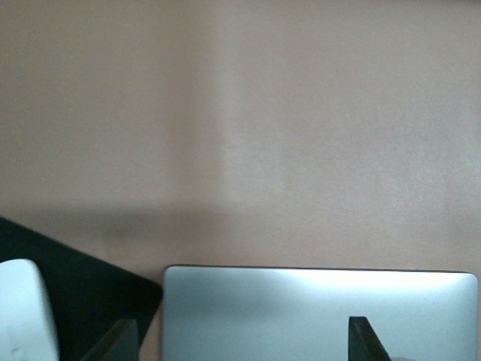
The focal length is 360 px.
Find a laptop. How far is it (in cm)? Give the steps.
Position in the image: (247, 333)
Edges: (163, 336), (476, 336)
Size in pixels = 476 - 163 = 313 px
Physical size: about 30.5 cm
Depth = focal length * physical size / size in pixels = 360 * 30.5 / 313 = 35.1 cm
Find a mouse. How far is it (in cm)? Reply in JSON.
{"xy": [15, 322], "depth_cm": 32.1}
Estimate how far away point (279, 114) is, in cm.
35.4
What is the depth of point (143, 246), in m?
0.348
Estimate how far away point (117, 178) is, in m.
0.349
